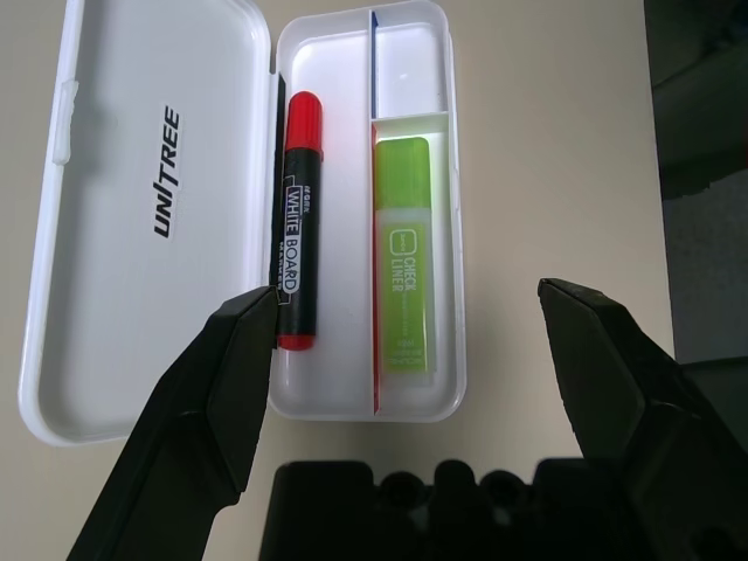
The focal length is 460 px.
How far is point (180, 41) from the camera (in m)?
0.19
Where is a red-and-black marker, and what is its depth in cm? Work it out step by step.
Location: (299, 236)
Edges: (295, 350), (304, 92)
Apparent size = √((304 - 295)² + (350 - 92)²) = 258 px
True size ≈ 12.5 cm
Distance = focal length · true size / apparent size = 460 · 12.5 / 258 = 22.3 cm
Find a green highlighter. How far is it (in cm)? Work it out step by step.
Location: (403, 164)
Edges: (401, 140), (407, 383)
Apparent size = √((407 - 401)² + (383 - 140)²) = 243 px
True size ≈ 11.1 cm
Distance = focal length · true size / apparent size = 460 · 11.1 / 243 = 21.0 cm
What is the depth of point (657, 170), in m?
0.20
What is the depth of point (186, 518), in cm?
7.7
